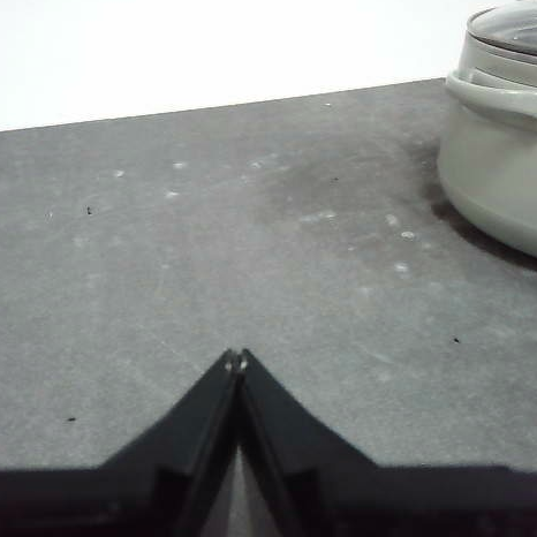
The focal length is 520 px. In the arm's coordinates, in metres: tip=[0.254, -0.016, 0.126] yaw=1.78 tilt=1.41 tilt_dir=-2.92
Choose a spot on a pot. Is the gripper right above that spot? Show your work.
Pot: pixel (519, 140)
Where the gripper would land: below the picture
Gap right in the picture ≈ 0.171 m
Gap up in the picture ≈ 0.212 m
Picture right, in the arm's axes = (cos(yaw), sin(yaw)) = (cos(1.78), sin(1.78)) = (-0.208, 0.978)
Picture up, in the arm's axes = (-sin(yaw), cos(yaw)) = (-0.978, -0.208)
Move = gap right × picture right + gap up × picture up = 0.171 × (-0.208, 0.978) + 0.212 × (-0.978, -0.208) = (-0.243, 0.123) m
Target = tip + move = (0.254, -0.016) + (-0.243, 0.123) = (0.011, 0.107) m
Length of the move = √((-0.243)² + 0.123²) = 0.272 m
Lined up (within 0.02 m)? 0.272 ≥ 0.02, so no
